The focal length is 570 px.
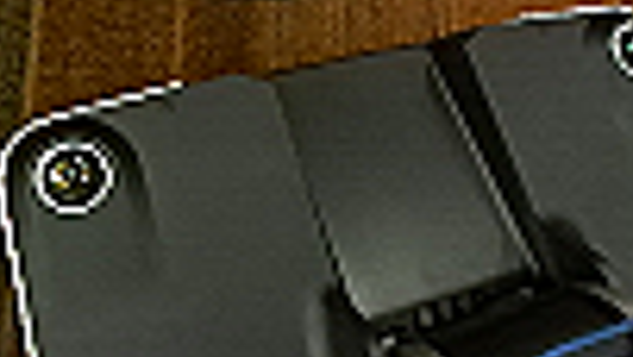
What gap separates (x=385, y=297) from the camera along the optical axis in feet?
1.553

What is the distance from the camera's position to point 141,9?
695 mm

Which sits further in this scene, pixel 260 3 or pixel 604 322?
pixel 260 3

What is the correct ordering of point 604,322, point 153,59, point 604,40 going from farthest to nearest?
point 153,59
point 604,40
point 604,322

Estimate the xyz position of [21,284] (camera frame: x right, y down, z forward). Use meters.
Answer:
(-0.205, 0.074, 0.384)

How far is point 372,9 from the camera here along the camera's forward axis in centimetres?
80.7

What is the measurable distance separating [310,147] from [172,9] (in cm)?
33.1

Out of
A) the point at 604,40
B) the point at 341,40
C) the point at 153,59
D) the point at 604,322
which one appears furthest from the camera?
the point at 341,40

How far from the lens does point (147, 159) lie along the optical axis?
0.428m

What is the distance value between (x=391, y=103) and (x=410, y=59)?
58 millimetres

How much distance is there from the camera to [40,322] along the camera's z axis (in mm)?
384

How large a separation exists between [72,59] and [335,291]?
1.497 ft

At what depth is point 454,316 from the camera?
47.8 centimetres

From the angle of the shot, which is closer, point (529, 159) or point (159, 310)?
point (159, 310)

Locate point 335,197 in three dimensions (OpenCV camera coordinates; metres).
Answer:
(0.016, 0.016, 0.495)

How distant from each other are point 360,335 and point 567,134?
28.1 cm

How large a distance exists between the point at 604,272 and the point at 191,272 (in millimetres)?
352

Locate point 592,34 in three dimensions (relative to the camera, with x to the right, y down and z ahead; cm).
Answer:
(27.0, -14.2, 57.5)

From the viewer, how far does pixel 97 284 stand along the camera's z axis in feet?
1.306

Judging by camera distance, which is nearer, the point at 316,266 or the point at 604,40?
the point at 316,266

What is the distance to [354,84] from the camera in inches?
21.37

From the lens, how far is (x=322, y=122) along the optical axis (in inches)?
20.41

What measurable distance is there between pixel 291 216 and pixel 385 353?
4.83 inches
